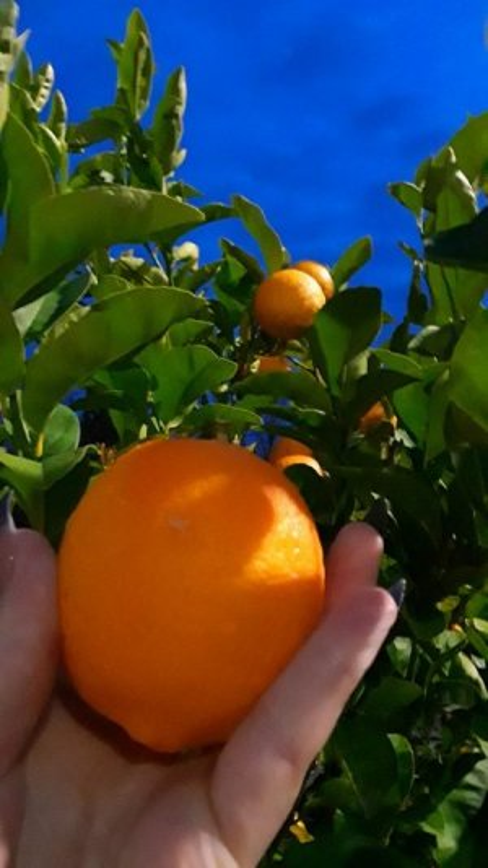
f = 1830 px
the orange at [186, 589] depth (from camera): 48.3 centimetres
object width the orange at [186, 589]: 7.1 centimetres
